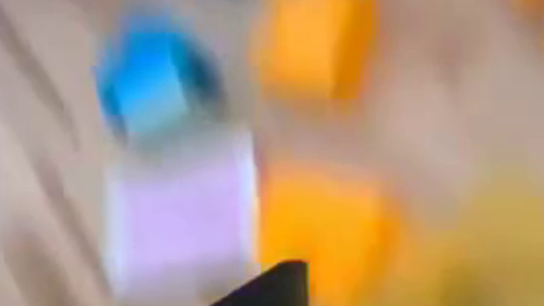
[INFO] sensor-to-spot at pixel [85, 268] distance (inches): 16.0
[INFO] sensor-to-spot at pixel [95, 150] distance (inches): 17.3
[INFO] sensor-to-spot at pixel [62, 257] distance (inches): 16.5
